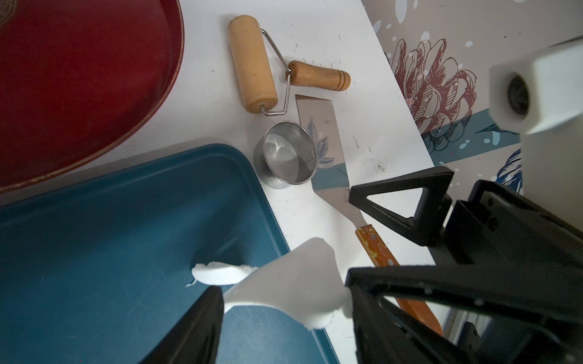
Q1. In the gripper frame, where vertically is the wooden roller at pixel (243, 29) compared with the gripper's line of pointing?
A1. up by 12.3 centimetres

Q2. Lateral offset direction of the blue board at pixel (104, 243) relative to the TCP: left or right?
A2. left

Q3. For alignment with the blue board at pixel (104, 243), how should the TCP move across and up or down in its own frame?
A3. left by 13.9 centimetres, then down by 2.4 centimetres

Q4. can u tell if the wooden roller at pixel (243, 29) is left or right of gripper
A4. left

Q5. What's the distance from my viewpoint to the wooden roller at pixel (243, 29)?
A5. 22.6 centimetres

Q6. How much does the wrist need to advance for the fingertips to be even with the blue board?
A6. 5.5 centimetres

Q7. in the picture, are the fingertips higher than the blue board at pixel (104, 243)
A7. no

